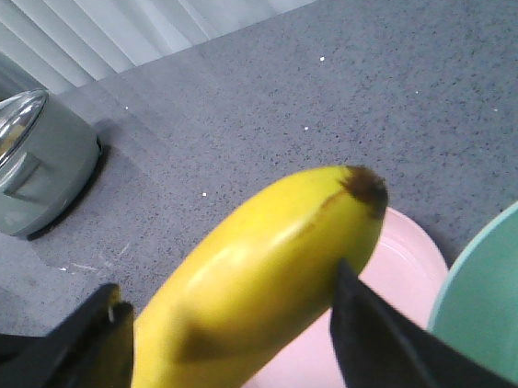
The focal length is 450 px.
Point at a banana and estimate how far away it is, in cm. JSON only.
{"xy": [251, 287], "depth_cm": 11.8}
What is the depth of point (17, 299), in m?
0.70
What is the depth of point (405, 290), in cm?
31.9
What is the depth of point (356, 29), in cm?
56.4
